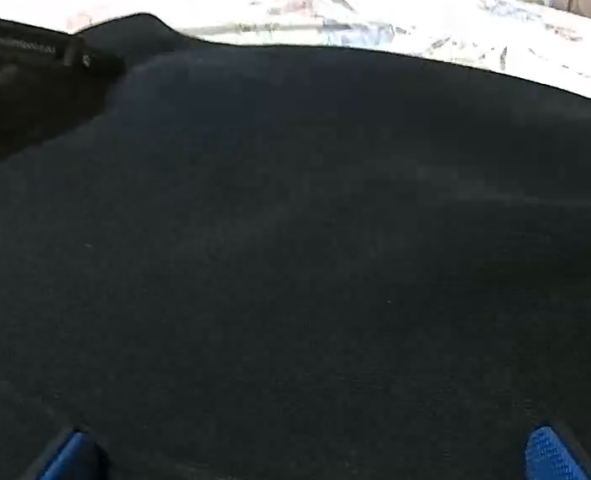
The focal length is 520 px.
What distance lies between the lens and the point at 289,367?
132mm

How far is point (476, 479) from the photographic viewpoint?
0.107 metres

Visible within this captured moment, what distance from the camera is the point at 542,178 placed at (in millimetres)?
172

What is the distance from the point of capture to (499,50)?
0.335 metres

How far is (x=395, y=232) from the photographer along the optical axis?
6.24 inches

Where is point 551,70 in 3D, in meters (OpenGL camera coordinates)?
(0.175, 0.121, -0.314)

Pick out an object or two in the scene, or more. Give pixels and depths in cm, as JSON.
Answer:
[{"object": "black knitted fabric pants", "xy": [311, 273], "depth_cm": 15.2}]

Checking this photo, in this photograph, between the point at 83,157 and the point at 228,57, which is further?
the point at 228,57

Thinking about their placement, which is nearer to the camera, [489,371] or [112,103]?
[489,371]

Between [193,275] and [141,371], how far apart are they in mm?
35

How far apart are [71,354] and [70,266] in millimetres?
35

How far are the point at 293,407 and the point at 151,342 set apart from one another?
0.148 feet

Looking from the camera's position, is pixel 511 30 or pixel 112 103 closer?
pixel 112 103

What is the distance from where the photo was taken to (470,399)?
0.122 metres

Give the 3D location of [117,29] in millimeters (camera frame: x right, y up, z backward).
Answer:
(-111, 134, -294)

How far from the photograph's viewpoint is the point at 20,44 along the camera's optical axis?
205 mm

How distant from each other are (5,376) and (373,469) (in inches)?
4.34

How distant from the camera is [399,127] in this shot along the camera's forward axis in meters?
0.199
